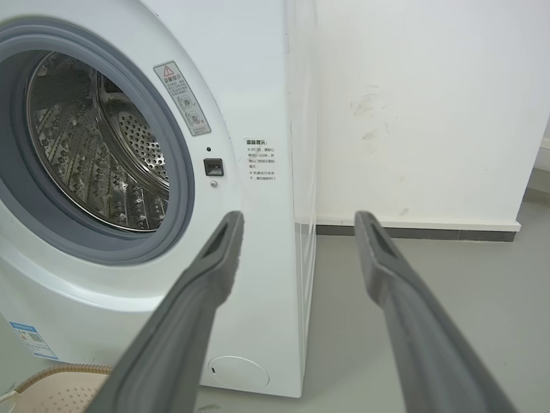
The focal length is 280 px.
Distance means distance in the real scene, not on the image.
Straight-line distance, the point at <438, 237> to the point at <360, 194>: 0.320 m.
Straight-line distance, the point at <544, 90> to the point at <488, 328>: 0.657 m.
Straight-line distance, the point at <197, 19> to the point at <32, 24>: 0.207 m.
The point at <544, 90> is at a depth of 0.706 m.
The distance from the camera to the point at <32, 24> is 0.317 m.
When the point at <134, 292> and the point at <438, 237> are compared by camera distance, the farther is the point at <438, 237>.
